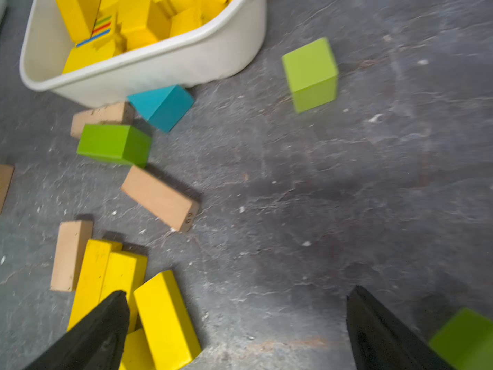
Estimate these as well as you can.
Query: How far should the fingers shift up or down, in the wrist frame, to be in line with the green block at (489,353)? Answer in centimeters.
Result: 2.1 cm down
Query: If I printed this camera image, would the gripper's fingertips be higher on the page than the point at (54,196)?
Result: no
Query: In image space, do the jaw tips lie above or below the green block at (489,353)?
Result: above
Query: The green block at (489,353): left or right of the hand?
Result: right
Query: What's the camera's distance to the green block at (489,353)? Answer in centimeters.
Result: 10.1 cm
